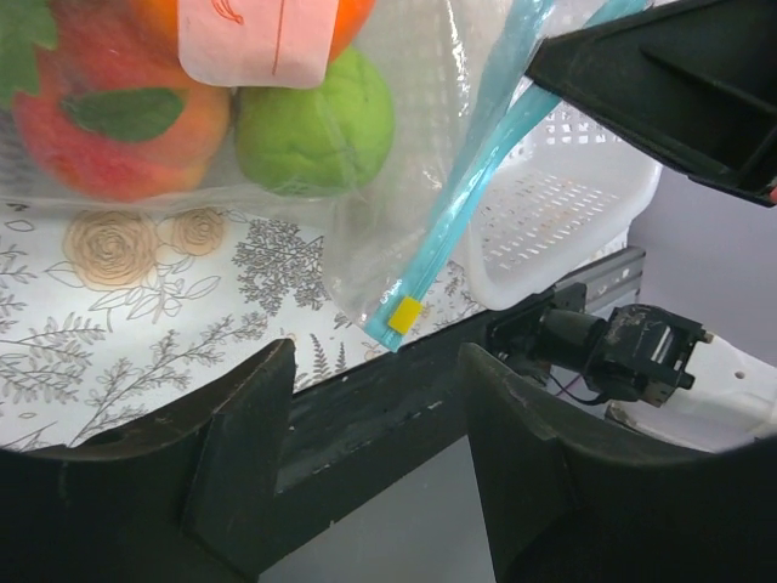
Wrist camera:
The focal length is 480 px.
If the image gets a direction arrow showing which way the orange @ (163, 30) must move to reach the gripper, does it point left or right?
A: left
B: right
B: right

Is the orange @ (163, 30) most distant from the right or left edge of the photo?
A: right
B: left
A: right

